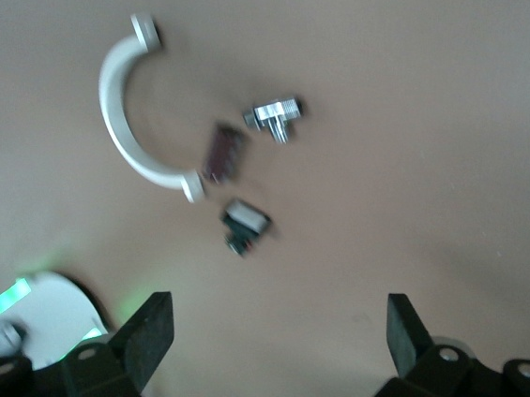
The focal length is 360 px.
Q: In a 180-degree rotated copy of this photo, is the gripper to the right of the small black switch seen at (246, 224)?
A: no
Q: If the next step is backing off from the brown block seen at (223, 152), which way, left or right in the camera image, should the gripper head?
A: right
